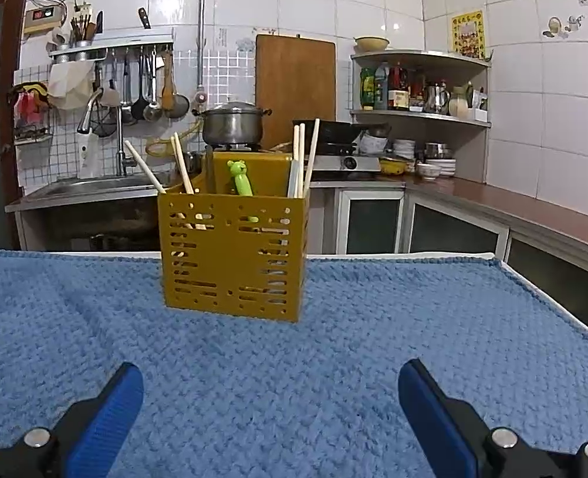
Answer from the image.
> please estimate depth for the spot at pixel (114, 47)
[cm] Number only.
130.2
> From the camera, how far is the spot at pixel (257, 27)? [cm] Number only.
157.7
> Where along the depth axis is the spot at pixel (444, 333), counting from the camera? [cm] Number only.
35.0
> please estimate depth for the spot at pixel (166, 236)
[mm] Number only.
359
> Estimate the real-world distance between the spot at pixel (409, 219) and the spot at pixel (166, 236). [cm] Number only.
121.8
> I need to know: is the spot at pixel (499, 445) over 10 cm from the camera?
No
